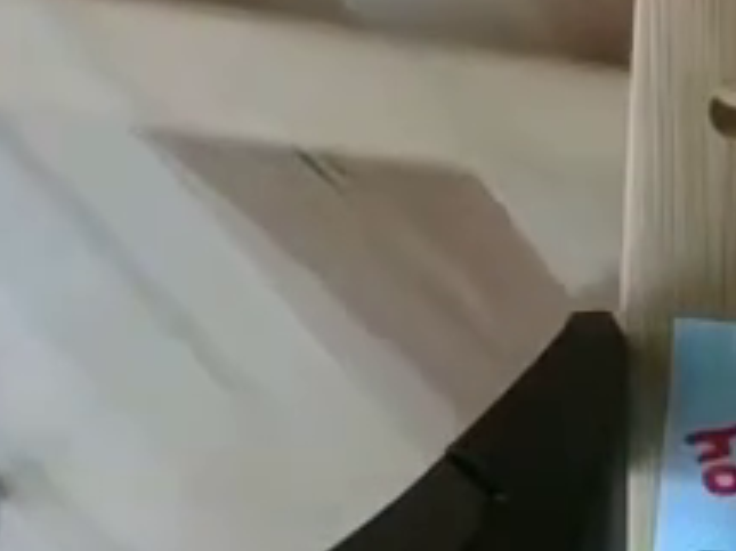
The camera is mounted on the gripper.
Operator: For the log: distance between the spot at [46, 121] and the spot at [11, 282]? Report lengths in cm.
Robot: 3.4
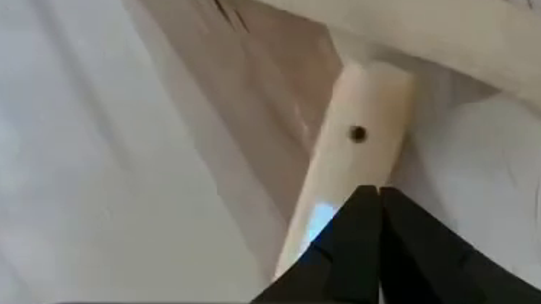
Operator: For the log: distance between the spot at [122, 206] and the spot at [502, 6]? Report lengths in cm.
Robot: 11.7
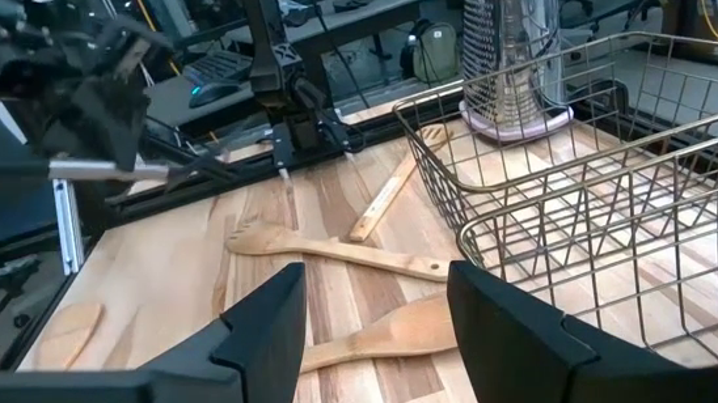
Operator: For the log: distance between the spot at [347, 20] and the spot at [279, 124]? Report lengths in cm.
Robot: 46.2
